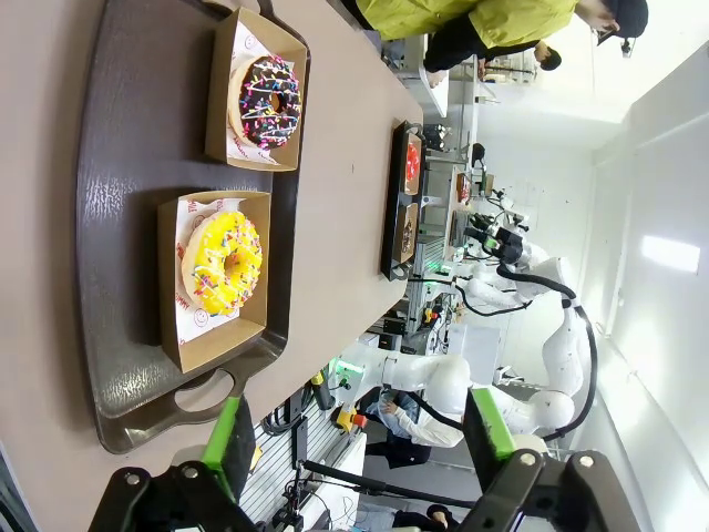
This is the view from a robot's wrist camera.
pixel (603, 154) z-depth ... 4.12 m.
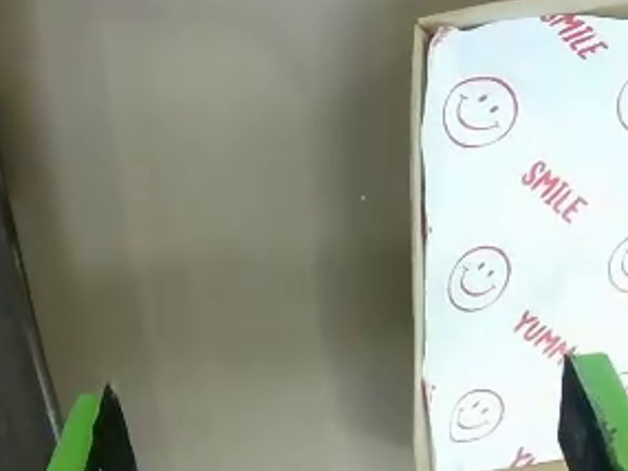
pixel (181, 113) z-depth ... 0.18 m.
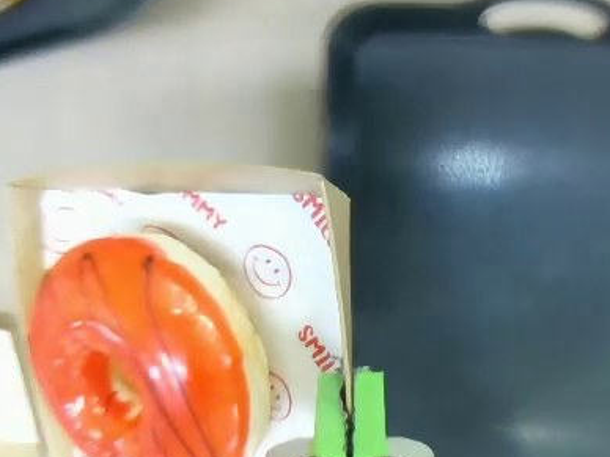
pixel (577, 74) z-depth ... 0.34 m.
